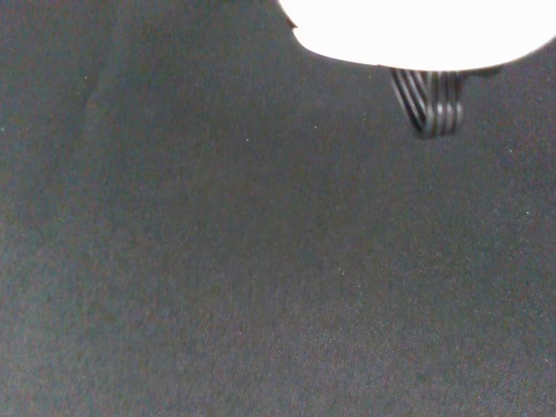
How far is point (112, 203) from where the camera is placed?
8.84 inches

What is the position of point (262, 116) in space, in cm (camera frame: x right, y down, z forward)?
(-0.7, -3.7, 21.4)

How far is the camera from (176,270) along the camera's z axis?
8.55 inches

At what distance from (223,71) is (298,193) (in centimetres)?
5.9

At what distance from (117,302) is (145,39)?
0.111 m

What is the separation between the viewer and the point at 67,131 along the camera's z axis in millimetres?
230

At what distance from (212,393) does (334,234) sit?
0.079 m

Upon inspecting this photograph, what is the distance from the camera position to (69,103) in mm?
231

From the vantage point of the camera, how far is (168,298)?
21.7 cm

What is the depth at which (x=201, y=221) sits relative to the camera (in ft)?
0.710

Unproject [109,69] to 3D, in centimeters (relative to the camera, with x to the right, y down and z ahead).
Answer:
(-7.3, -6.0, 22.8)

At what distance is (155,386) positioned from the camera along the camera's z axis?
21.6 centimetres

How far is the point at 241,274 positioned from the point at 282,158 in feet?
0.162

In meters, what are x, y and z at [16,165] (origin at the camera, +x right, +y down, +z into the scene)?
(-0.116, -0.019, 0.234)

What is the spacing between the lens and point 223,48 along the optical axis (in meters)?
0.218

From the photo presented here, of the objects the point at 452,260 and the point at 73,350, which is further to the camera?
the point at 73,350

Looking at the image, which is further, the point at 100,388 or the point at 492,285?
the point at 100,388

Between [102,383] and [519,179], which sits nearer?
[519,179]

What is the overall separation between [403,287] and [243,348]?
0.067 metres

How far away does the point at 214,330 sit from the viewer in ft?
0.698

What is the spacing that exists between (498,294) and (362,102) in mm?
87
